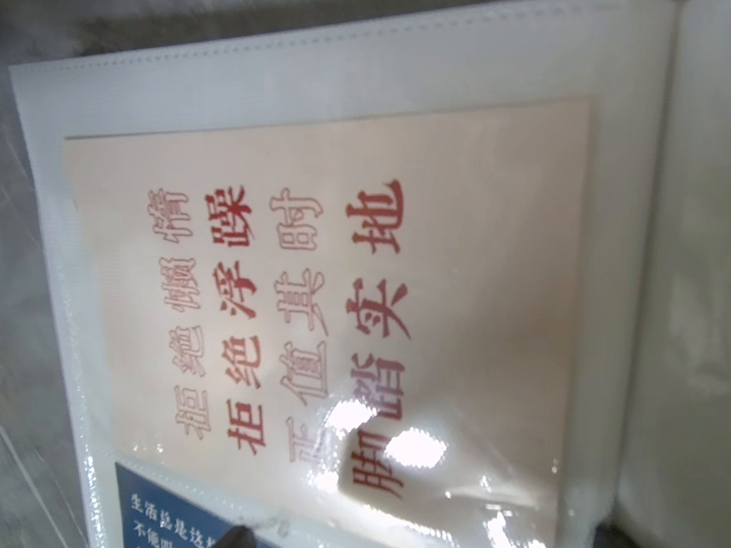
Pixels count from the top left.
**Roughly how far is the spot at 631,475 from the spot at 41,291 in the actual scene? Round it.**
19 cm

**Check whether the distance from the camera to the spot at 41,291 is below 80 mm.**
nope

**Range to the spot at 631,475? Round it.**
8 cm

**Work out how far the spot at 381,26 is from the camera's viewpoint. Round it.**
9 cm

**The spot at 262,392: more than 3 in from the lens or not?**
yep

